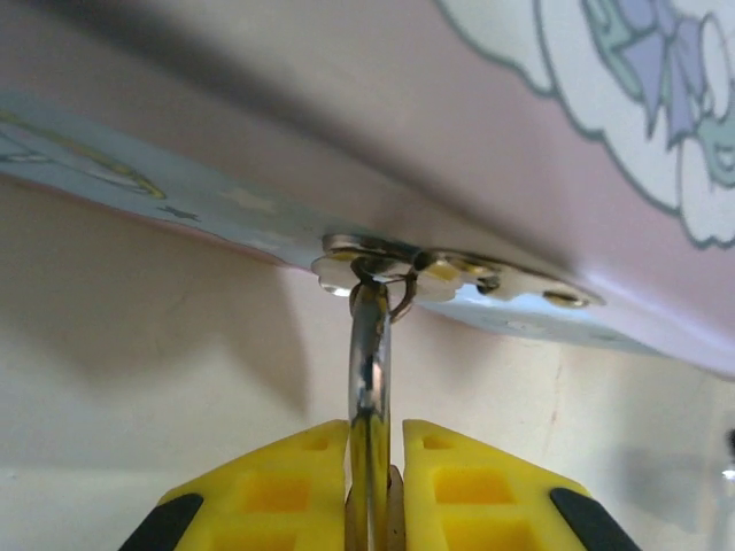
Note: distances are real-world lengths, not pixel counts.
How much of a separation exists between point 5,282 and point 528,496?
8.8 cm

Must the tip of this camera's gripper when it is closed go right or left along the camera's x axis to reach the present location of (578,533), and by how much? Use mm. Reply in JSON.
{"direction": "right", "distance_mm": 24}

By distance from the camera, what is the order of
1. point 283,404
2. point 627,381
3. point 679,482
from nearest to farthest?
point 283,404 → point 627,381 → point 679,482

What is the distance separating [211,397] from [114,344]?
22 millimetres

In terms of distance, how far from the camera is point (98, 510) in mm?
81

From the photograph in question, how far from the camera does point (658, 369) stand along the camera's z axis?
20.7 centimetres

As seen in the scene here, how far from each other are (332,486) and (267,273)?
0.160 feet

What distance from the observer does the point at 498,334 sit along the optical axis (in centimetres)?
14.2

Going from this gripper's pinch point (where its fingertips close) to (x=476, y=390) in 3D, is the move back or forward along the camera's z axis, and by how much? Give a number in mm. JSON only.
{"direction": "forward", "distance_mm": 44}

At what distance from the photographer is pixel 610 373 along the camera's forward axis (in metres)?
0.18

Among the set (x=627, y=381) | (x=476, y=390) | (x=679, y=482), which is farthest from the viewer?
(x=679, y=482)

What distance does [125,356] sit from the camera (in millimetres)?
84

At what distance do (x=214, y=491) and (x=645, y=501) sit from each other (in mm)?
213

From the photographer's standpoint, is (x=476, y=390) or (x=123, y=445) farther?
(x=476, y=390)

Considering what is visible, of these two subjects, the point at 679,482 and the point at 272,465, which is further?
the point at 679,482

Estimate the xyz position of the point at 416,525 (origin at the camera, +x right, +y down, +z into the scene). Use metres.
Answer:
(0.006, 0.031, 0.056)

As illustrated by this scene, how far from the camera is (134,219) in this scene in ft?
0.28

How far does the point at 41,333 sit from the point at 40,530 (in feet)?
0.11

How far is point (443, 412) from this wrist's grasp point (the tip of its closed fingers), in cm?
4.2

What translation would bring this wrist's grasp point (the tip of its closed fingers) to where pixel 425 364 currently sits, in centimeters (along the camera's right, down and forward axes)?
(1.4, -1.0, 3.2)

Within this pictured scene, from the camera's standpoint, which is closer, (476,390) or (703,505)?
(476,390)

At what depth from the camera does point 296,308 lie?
103 mm

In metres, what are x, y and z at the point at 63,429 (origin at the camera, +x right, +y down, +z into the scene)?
(-0.053, 0.027, 0.078)

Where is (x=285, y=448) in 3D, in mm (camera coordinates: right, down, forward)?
(-14, 30, 78)

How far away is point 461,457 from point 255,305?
52 millimetres

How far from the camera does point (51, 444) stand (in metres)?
0.08

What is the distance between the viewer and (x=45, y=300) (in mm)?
77
